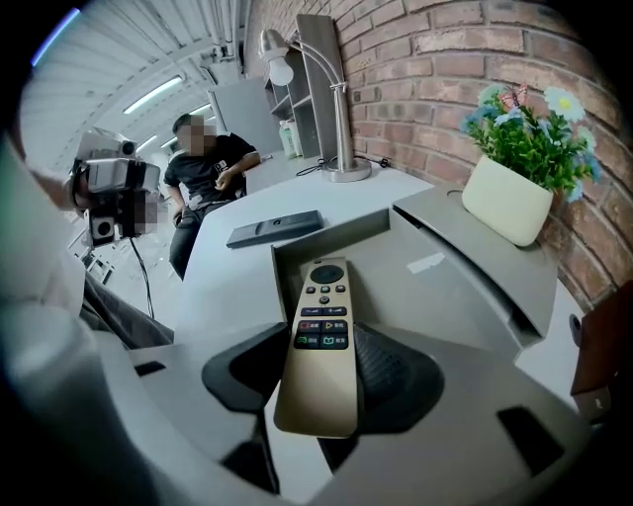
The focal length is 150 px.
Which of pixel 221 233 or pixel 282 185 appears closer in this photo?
pixel 221 233

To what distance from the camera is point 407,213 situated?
0.628 ft

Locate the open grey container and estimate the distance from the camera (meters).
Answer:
(435, 295), 0.139 meters

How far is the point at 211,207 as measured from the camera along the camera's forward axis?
752 mm

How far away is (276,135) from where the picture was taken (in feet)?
4.231

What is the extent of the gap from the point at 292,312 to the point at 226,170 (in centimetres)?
104.5

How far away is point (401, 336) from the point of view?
6.7cm

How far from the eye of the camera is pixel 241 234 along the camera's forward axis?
0.257 m

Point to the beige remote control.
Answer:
(325, 281)

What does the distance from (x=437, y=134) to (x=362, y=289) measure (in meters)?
0.389

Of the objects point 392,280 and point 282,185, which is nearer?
point 392,280

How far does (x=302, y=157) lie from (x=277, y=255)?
79.3 centimetres

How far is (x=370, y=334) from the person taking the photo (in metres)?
0.076

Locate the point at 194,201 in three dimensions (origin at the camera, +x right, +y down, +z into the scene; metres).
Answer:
(-0.843, -0.344, 0.792)

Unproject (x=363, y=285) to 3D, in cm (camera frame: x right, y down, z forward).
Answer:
(4.8, 3.7, 16.7)

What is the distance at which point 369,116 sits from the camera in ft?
1.252

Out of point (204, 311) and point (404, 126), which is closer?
point (204, 311)

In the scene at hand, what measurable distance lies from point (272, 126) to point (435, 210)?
174.9cm

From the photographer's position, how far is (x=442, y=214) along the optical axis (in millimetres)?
162
